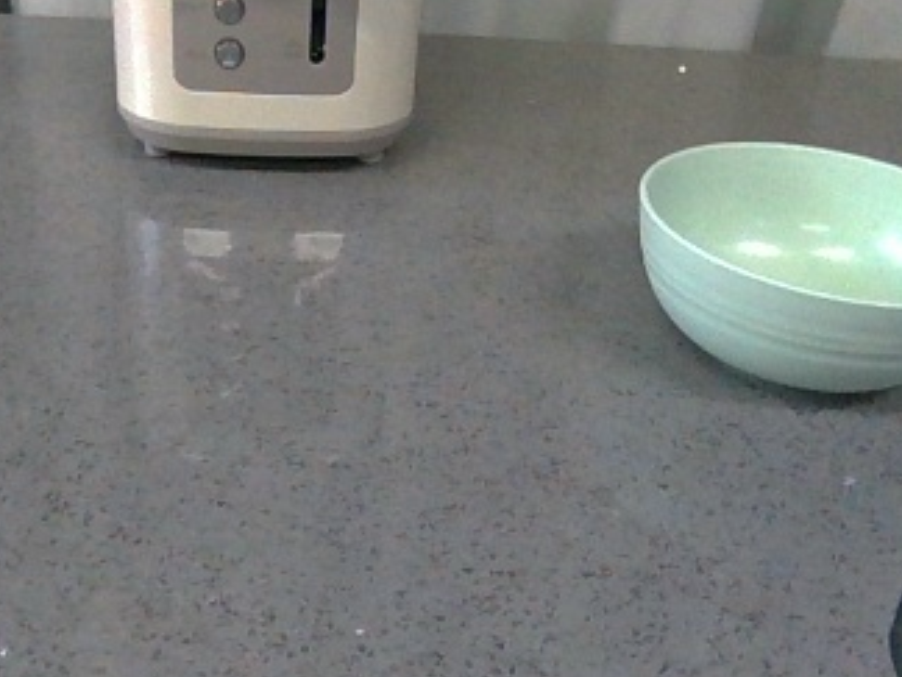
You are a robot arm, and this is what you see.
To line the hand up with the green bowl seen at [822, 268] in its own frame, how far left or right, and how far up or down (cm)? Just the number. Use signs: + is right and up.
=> (20.5, -12.7)
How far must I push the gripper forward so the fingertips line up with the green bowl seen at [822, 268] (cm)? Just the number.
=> 34.7
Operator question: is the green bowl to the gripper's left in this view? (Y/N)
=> N
